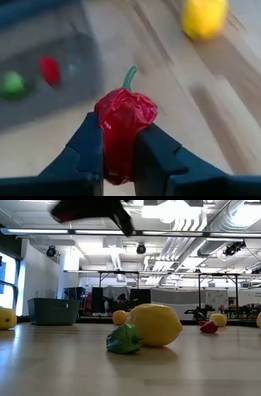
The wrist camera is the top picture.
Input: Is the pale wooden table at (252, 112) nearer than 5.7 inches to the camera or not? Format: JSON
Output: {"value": false}
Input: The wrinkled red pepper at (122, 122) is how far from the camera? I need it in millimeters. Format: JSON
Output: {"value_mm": 91}
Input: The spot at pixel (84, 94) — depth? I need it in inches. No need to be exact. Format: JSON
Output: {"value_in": 13}
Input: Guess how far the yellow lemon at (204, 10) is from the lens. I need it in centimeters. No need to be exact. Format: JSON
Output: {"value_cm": 30}
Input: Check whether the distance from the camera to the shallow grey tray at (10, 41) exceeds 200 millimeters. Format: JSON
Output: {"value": true}
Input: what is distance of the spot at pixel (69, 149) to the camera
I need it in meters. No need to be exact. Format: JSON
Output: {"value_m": 0.07}
